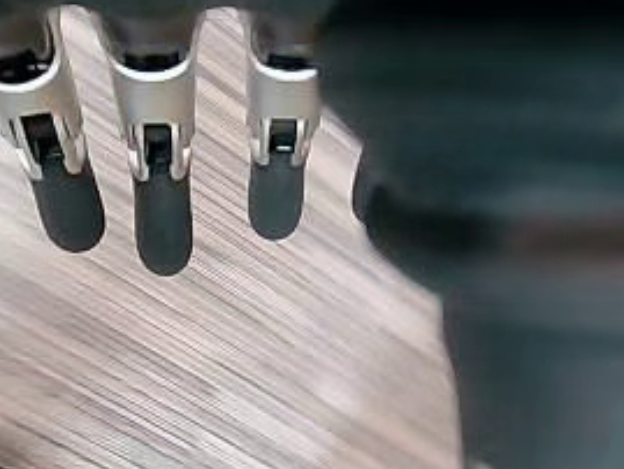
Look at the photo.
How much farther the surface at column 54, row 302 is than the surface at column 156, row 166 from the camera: 41.8 cm.
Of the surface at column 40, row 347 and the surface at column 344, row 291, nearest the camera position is the surface at column 40, row 347.
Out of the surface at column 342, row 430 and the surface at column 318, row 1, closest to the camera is the surface at column 318, row 1.
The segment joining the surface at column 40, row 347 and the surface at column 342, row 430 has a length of 29.9 cm.
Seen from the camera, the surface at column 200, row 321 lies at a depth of 62.7 cm.
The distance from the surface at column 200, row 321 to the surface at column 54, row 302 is 13.4 cm.
